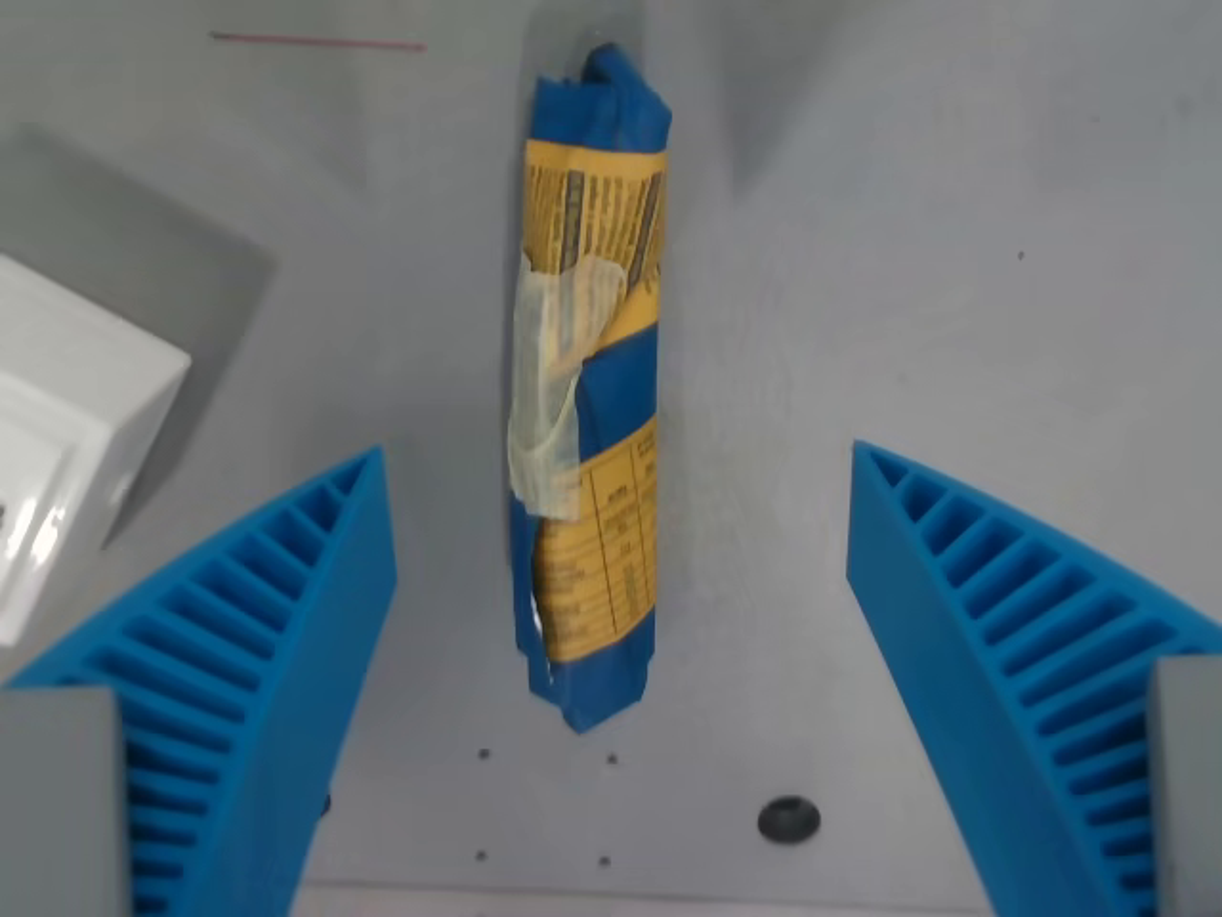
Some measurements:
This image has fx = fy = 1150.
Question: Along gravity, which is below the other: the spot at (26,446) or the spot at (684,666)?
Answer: the spot at (684,666)

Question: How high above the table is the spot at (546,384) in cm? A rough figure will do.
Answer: 4 centimetres

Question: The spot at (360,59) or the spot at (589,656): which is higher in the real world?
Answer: the spot at (589,656)

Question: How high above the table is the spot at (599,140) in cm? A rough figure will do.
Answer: 4 centimetres

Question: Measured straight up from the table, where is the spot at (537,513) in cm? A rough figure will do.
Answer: 4 centimetres

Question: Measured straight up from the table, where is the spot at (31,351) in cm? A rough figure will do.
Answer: 3 centimetres

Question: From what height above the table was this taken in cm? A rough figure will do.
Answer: 27 centimetres

